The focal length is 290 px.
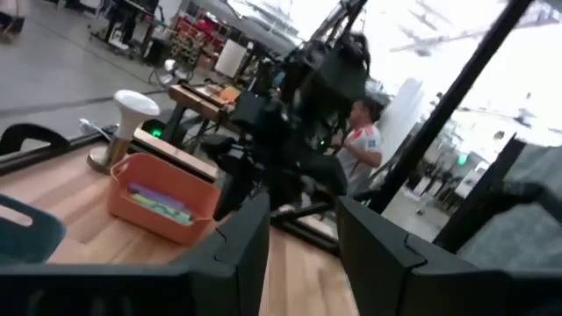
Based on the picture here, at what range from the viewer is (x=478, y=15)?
11.499ft

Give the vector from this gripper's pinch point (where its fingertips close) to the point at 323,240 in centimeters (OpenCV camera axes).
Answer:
(11.1, 21.6, 73.3)

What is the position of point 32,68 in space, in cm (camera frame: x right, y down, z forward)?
(-279.4, -102.5, 314.2)

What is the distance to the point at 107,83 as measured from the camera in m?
3.956

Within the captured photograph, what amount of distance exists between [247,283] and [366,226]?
0.037 metres

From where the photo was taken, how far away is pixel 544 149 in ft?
6.996

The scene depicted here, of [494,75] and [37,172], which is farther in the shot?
[494,75]

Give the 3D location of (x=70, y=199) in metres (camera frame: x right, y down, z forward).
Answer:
(-0.374, 0.069, 0.498)

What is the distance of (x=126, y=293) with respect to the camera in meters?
0.035

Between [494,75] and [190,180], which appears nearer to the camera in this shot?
[190,180]

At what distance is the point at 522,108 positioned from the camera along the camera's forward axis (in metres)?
3.622

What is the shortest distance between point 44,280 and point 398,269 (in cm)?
6.3

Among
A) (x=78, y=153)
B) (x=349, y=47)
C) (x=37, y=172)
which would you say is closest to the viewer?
(x=349, y=47)

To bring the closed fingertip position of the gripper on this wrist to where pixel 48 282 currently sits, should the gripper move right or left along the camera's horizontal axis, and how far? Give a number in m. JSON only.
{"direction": "left", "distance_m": 0.039}

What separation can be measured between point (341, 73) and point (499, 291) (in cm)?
29.3

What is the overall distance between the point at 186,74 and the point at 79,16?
2.900 m

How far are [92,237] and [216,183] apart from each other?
396mm

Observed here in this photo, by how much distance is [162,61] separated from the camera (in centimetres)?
472.2

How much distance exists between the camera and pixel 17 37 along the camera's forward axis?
3738 mm

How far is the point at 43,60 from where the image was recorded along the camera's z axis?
138.90 inches

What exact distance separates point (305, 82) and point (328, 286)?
52.5 centimetres

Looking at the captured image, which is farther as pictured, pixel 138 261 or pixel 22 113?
pixel 22 113

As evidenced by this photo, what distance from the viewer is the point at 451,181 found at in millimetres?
4335

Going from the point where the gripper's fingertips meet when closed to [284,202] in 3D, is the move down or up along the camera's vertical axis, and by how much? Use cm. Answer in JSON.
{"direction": "down", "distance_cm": 2.9}

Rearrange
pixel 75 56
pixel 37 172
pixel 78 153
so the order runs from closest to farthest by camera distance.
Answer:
pixel 37 172 < pixel 78 153 < pixel 75 56

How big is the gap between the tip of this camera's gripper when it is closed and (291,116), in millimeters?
232

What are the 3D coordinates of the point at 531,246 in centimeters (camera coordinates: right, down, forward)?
(172.6, 59.2, 195.1)
